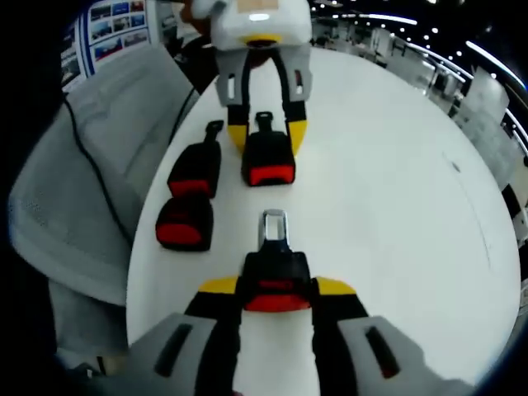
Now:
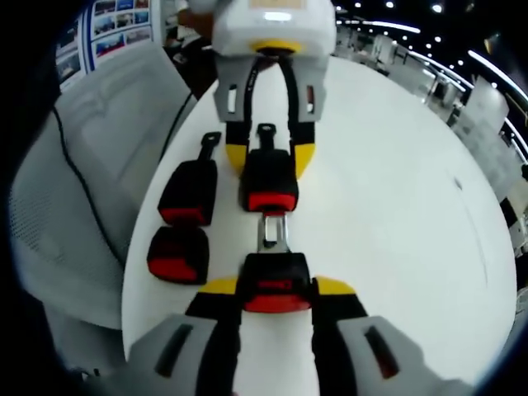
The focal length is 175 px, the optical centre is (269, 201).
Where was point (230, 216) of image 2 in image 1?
[234, 192]
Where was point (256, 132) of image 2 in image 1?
[254, 118]
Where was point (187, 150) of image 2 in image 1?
[193, 135]
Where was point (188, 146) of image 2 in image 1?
[194, 132]
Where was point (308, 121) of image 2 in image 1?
[298, 100]
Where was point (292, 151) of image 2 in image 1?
[287, 130]
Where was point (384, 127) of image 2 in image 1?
[380, 113]
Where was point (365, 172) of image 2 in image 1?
[360, 152]
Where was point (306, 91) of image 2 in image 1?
[294, 74]
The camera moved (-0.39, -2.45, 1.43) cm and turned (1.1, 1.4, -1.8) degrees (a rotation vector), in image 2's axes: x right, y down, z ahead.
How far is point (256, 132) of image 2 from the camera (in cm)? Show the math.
In image 1: (254, 118)
Lens distortion: too large to triangulate
Depth: about 24.9 cm
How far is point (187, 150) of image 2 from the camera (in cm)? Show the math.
In image 1: (193, 135)
Lens distortion: too large to triangulate
Depth: about 22.7 cm
